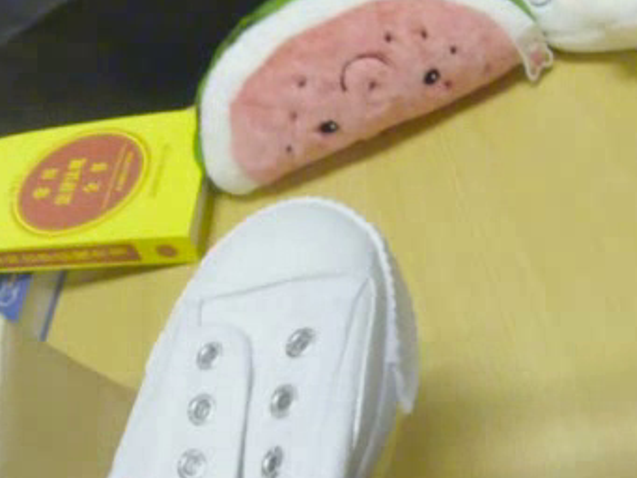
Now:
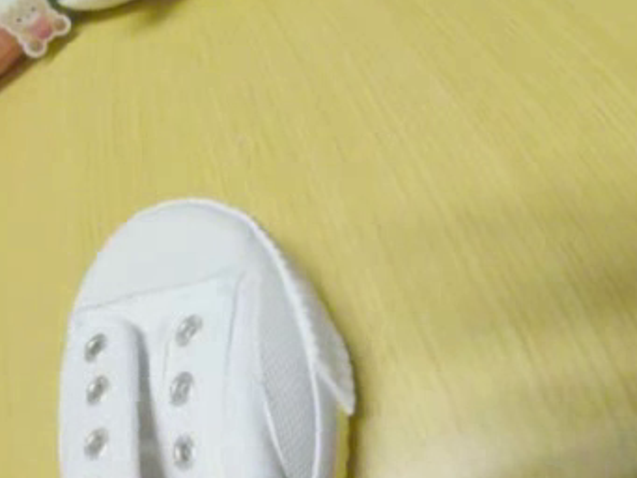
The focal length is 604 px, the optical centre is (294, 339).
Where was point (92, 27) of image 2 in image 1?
[570, 66]
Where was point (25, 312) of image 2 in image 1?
out of view
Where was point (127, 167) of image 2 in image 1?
out of view
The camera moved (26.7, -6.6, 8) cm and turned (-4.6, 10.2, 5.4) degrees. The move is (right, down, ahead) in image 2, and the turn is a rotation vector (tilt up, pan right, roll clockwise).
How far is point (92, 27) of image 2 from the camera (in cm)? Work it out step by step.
In image 1: (570, 66)
Lens distortion: too large to triangulate
Depth: about 34.8 cm
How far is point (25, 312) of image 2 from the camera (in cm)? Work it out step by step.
In image 1: out of view, so can't triangulate
Depth: about 25.0 cm
